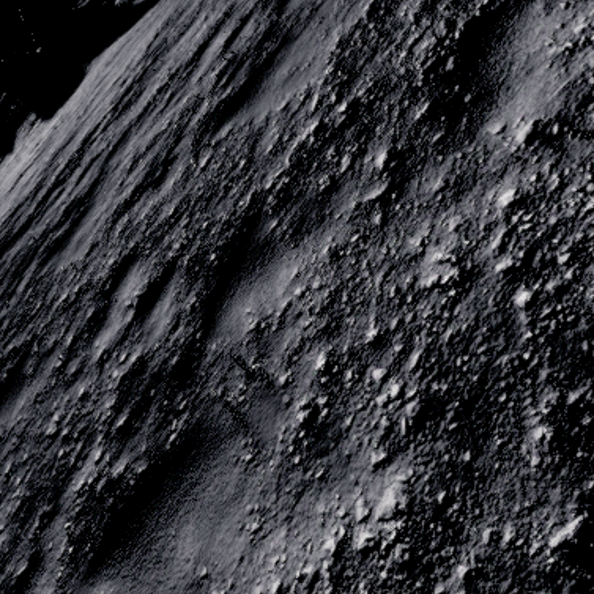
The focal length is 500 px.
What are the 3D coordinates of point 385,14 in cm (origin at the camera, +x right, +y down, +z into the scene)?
(72, -222, 399)

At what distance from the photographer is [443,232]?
7.93 feet

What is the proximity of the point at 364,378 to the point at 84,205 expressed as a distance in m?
7.14

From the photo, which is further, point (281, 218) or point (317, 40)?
point (317, 40)

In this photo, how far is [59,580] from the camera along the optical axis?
11.8 ft

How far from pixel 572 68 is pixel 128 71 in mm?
11610

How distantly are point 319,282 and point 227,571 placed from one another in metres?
1.57

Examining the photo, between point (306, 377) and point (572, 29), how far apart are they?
2236 millimetres

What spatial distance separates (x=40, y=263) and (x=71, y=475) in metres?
5.09

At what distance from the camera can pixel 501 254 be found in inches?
82.3

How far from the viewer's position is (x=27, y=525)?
14.4 feet

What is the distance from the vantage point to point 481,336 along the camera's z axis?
198 centimetres

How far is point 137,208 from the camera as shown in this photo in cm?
621

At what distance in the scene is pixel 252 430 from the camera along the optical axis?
281 centimetres

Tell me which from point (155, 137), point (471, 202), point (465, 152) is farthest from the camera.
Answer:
point (155, 137)

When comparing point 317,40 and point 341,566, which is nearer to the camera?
point 341,566

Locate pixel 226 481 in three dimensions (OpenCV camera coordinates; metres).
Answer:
(-0.36, 1.00, 2.78)

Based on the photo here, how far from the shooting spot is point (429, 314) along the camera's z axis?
7.37ft

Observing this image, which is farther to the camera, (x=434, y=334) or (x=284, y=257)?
(x=284, y=257)

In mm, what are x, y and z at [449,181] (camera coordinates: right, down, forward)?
(803, -597, 2549)

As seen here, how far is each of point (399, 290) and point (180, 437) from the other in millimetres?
1764

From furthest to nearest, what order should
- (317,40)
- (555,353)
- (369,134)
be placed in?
(317,40) > (369,134) > (555,353)

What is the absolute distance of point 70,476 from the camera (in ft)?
13.9
